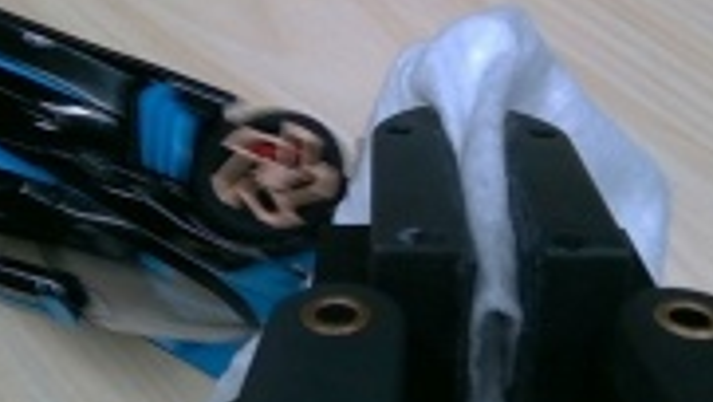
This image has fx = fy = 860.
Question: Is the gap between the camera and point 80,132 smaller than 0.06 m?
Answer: no

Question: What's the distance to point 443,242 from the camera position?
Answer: ~0.075 m

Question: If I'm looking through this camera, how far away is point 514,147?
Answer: ~0.093 m

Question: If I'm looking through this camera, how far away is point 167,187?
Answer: ~0.135 m

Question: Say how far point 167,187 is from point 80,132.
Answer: ~0.019 m

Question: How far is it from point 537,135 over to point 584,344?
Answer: ~0.027 m

